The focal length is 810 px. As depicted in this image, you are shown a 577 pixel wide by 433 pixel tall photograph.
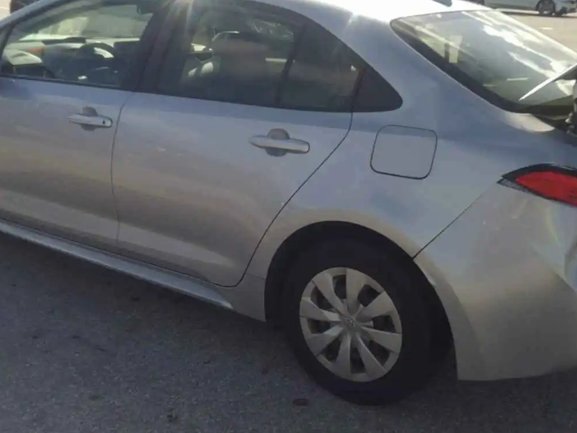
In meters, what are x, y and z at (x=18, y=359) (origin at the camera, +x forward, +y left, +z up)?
(3.57, 1.18, -0.63)

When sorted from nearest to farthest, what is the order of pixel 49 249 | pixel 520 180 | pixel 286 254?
1. pixel 520 180
2. pixel 286 254
3. pixel 49 249

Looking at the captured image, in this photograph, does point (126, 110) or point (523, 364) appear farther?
point (126, 110)

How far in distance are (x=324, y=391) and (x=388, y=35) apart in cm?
148

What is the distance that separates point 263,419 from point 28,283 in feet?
5.80

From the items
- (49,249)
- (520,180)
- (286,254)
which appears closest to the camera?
(520,180)

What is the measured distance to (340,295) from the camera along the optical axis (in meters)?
3.16

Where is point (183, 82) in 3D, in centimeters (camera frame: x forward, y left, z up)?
(360, 46, 60)

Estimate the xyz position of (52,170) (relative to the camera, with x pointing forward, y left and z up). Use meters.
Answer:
(4.00, 1.16, 0.23)

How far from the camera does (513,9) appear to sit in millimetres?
31873

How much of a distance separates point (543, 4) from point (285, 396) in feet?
98.6

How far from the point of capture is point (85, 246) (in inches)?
158

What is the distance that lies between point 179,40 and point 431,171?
1.42 metres

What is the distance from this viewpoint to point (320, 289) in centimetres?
320

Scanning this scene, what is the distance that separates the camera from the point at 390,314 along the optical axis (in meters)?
3.04

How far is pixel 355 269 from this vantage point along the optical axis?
307cm

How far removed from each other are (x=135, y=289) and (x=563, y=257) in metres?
2.35

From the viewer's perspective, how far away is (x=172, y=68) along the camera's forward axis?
3644mm

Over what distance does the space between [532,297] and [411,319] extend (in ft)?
1.47

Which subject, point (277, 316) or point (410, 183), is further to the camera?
point (277, 316)

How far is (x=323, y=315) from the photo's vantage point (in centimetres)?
322

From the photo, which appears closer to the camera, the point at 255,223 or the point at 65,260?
the point at 255,223

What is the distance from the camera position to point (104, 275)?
445cm
